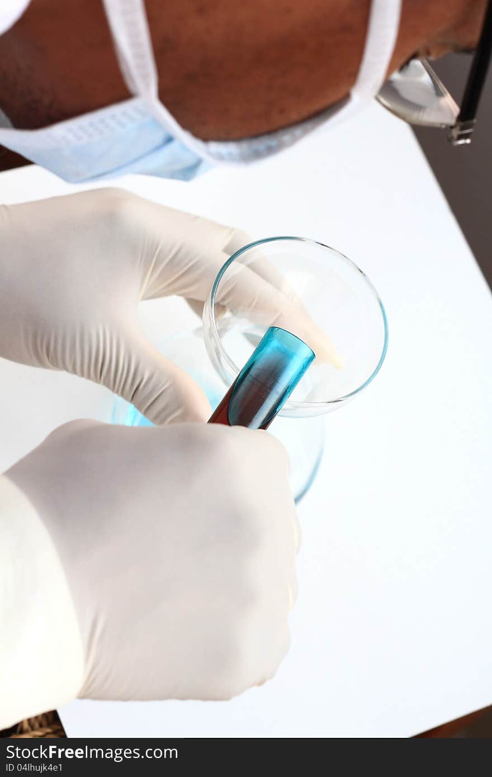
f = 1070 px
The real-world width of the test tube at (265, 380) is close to 0.022 m.
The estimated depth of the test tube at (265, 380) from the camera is 0.422 m.
